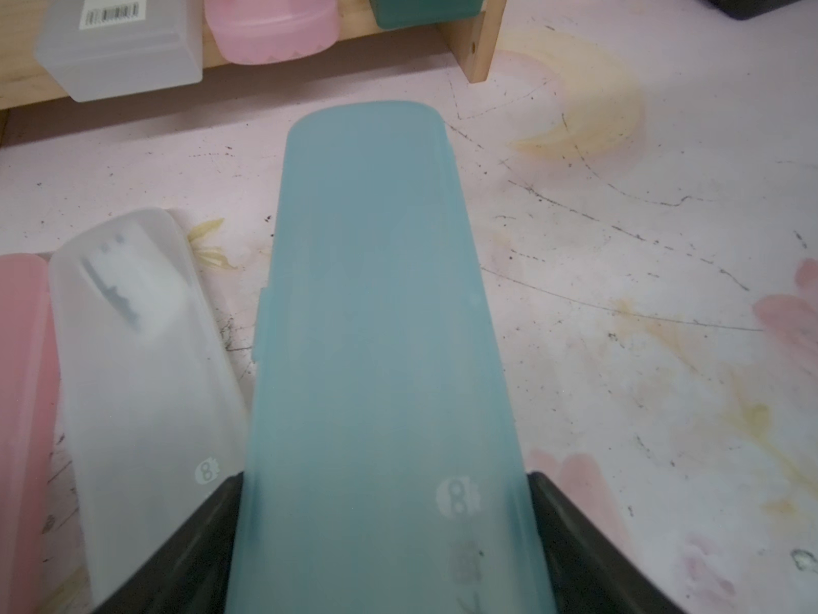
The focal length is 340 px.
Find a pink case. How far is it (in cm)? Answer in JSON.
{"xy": [263, 30], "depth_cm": 18.3}
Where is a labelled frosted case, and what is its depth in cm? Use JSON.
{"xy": [153, 410], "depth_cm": 18.3}
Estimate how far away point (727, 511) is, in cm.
15.9
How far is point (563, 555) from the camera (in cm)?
7.5
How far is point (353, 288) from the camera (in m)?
0.12
